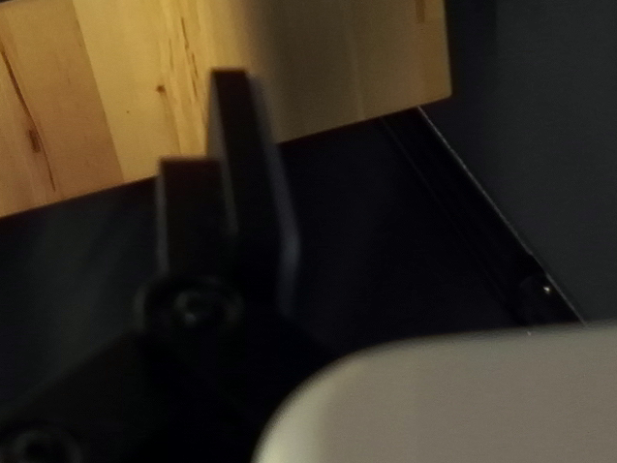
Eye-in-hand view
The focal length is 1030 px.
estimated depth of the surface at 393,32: 22.1in
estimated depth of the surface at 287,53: 21.7in
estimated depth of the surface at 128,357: 4.1in
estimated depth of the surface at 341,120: 22.9in
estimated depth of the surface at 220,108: 5.1in
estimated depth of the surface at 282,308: 4.2in
